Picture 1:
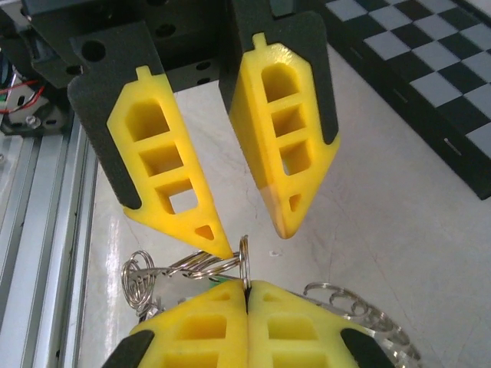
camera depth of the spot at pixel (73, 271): 0.261 meters.
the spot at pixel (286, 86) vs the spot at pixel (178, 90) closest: The spot at pixel (286, 86).
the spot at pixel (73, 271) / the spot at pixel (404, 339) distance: 0.283 meters.
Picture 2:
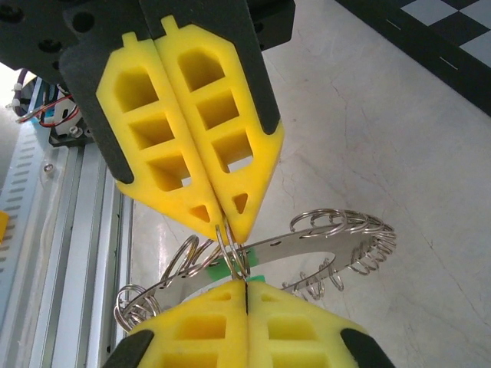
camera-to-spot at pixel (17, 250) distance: 0.288 meters.
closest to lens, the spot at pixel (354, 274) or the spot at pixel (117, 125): The spot at pixel (117, 125).
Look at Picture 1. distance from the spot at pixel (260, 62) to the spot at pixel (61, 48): 0.058 meters.
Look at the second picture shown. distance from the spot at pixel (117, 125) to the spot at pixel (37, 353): 0.256 meters.
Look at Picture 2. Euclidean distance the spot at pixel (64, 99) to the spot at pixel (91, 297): 0.246 meters.
